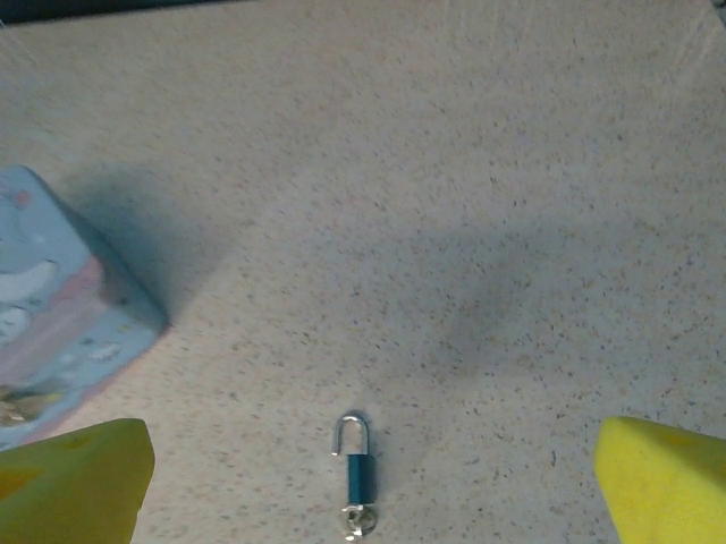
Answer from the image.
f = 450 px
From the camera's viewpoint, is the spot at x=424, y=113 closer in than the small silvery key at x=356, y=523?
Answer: No
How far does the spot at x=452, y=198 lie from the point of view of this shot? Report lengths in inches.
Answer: Maybe 12.8 in.
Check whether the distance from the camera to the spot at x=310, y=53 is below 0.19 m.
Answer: No
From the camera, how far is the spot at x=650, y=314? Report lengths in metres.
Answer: That's 0.272 m.
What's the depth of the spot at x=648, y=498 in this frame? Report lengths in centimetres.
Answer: Estimated at 7.7 cm.
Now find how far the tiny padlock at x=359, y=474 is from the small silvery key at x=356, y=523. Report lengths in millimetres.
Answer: Around 27 mm.
